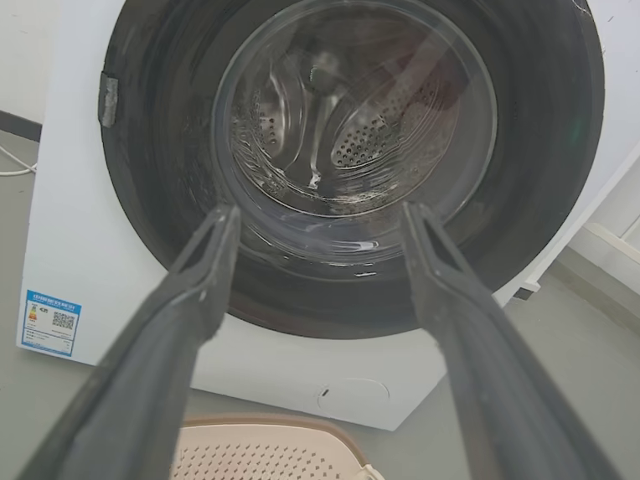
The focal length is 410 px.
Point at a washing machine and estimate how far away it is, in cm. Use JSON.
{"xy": [335, 59], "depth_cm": 44.2}
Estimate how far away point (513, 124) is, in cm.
42.3
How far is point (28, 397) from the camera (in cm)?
54.1
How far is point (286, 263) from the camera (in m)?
0.499
